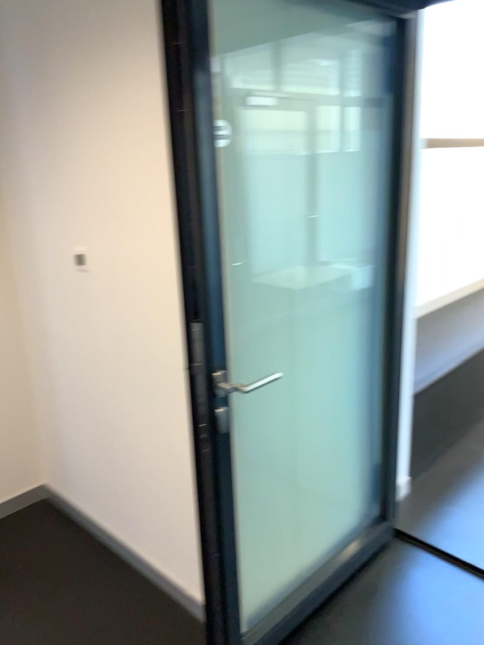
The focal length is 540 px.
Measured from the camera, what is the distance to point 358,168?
6.09ft

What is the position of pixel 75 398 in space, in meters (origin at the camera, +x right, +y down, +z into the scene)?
(-0.71, 0.35, 2.30)

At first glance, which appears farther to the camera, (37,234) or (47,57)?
(37,234)

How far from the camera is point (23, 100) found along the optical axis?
6.63 ft

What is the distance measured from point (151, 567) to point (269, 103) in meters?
1.76

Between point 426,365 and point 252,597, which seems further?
point 426,365

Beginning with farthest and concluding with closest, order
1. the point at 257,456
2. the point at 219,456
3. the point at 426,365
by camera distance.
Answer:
the point at 426,365
the point at 257,456
the point at 219,456

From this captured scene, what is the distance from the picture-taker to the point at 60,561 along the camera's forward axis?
228 cm

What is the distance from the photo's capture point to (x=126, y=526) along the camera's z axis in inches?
87.4

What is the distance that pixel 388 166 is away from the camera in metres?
1.93

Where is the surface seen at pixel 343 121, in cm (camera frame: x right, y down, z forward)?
(33, -63, 175)

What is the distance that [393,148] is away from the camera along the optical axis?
1893 mm

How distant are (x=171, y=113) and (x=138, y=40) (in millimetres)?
461

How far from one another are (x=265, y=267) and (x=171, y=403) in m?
0.57

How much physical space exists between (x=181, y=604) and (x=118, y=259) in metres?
1.30

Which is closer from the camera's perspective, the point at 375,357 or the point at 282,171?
the point at 282,171

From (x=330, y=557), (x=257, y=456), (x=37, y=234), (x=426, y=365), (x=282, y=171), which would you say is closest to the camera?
(x=282, y=171)

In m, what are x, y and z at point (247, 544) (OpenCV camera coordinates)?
(0.02, 0.75, 1.75)

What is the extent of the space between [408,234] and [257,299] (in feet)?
2.37

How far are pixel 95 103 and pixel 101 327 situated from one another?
0.78 metres

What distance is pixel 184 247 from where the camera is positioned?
1268mm

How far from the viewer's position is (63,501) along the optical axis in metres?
2.65

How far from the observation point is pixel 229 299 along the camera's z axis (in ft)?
4.89
